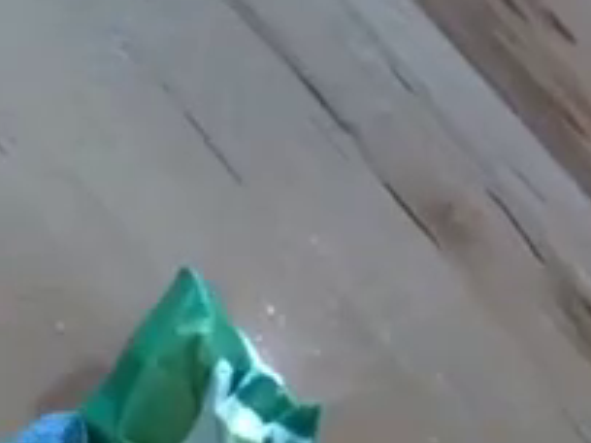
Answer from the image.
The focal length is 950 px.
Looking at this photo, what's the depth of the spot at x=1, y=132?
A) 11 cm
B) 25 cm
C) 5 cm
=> A
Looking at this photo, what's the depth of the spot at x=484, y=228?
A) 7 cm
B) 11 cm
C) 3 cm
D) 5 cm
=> B
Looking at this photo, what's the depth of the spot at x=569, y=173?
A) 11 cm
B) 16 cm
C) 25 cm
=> A
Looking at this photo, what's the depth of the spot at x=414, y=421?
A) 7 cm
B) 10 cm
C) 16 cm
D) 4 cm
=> B
